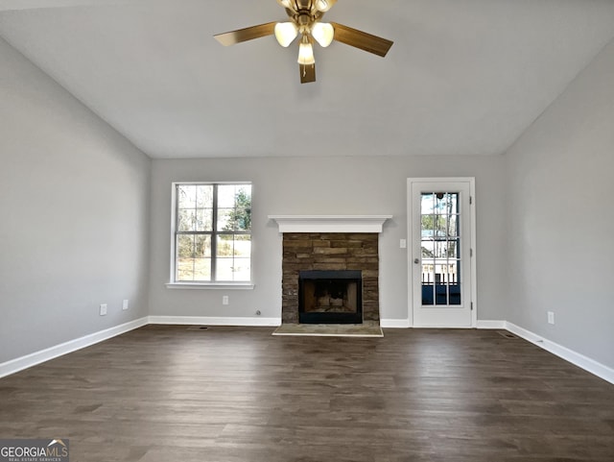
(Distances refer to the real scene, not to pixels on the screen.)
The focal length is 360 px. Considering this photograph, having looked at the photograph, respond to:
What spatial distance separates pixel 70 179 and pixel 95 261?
3.12ft

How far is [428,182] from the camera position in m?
4.84

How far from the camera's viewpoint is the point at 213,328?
4.70m

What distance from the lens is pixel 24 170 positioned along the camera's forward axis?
3172mm

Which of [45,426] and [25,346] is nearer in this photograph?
[45,426]

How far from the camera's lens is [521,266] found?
4.32 m

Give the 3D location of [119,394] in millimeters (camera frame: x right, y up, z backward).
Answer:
(-1367, -1188, -2609)

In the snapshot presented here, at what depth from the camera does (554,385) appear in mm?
2770

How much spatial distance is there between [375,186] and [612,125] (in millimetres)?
2531

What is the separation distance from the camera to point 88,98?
3773mm

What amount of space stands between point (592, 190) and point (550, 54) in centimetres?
123

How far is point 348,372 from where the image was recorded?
3.07m

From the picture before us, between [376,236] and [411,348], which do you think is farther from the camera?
[376,236]

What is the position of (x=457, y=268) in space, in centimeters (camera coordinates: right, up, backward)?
(200, -50, -477)

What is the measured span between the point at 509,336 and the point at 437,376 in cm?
187

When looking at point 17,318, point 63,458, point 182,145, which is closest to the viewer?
point 63,458

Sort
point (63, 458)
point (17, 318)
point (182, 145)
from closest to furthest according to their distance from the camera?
point (63, 458)
point (17, 318)
point (182, 145)

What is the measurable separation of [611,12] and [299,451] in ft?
12.0

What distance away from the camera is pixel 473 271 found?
472cm

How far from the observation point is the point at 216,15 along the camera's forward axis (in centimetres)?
282

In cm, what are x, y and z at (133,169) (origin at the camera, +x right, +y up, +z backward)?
(-229, 81, -474)

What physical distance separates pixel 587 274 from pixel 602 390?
3.22 feet

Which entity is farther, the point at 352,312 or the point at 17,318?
the point at 352,312
